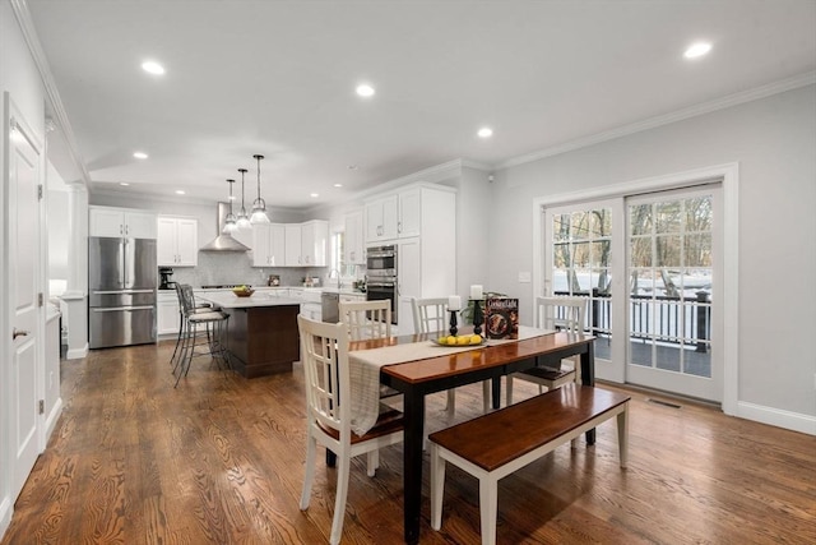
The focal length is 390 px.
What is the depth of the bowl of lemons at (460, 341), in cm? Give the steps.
Edge pixels: (435, 341), (484, 339)
Real size: about 31.0 cm
Size in pixels = sqrt((484 - 435)^2 + (341 - 339)^2) = 49 px
Distance from the camera = focal length * real size / size in pixels = 390 * 31.0 / 49 = 246.7 cm
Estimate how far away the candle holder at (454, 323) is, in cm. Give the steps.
Edge pixels: (453, 310), (453, 336)
Real size: about 17.7 cm
Size in pixels = 336 - 310 = 26 px
Distance from the camera = focal length * real size / size in pixels = 390 * 17.7 / 26 = 265.5 cm
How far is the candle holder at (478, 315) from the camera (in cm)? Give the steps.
Edge pixels: (477, 299), (478, 335)
Real size: about 25.8 cm
Size in pixels = sqrt((478 - 477)^2 + (335 - 299)^2) = 36 px
Distance from the camera = focal length * real size / size in pixels = 390 * 25.8 / 36 = 279.5 cm
